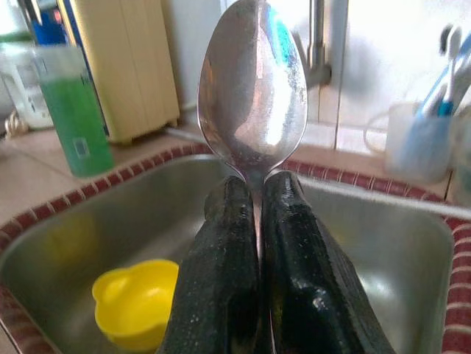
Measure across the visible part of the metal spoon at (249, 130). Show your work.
Real size ≈ 4.0 cm
Edge pixels: (202, 130), (304, 130)
Apparent size = 304 - 202 = 102 px
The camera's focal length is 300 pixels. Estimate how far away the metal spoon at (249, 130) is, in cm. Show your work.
Depth = focal length × real size / apparent size = 300 × 4.0 / 102 = 11.8 cm
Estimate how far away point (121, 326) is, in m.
0.347
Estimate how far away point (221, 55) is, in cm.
11.7
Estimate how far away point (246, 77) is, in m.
0.116
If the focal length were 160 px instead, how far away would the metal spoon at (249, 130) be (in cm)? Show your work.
Depth = focal length × real size / apparent size = 160 × 4.0 / 102 = 6.3 cm
